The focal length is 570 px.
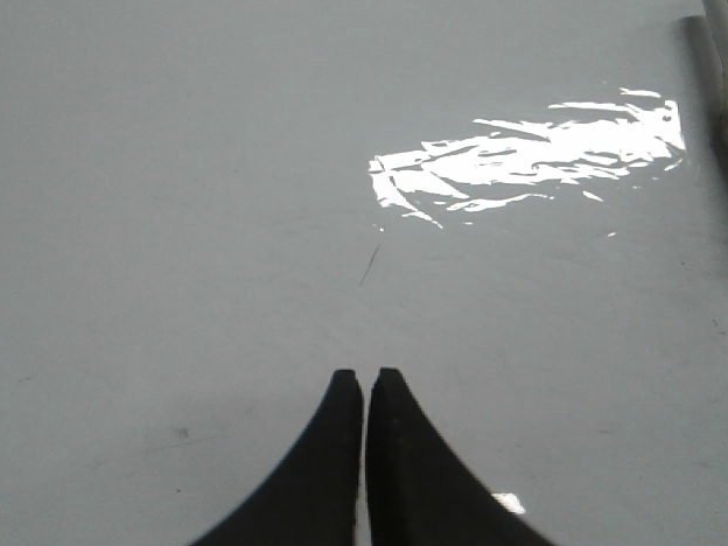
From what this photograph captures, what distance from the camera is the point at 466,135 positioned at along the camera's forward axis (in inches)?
8.84

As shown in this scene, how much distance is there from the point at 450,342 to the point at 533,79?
114mm

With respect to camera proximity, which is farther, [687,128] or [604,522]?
[687,128]

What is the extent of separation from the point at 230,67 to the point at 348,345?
128mm

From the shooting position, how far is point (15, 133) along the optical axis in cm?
23.2

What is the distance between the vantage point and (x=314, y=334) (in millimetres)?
203

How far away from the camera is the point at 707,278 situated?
203 millimetres

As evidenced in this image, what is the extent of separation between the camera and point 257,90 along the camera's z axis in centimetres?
23.4

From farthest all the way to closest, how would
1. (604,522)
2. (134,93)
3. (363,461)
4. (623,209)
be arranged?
(134,93) > (623,209) > (604,522) > (363,461)

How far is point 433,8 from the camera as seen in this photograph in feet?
0.80

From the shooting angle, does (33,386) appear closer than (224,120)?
Yes

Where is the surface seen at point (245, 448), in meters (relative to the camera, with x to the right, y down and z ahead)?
(-0.039, 0.057, 0.192)

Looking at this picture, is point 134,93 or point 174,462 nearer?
point 174,462

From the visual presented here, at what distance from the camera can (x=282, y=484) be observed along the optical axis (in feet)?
0.25

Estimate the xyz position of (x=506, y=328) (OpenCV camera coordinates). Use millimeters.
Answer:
(50, 19, 201)

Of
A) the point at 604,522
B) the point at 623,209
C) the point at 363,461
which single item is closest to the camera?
the point at 363,461

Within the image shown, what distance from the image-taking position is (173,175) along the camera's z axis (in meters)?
0.22

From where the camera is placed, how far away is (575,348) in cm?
19.7

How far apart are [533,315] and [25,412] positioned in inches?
6.93

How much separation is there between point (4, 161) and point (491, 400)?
0.678 ft

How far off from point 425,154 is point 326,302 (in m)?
0.07

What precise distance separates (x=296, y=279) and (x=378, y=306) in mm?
31

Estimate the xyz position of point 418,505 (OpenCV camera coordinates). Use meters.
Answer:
(0.007, 0.028, 0.071)
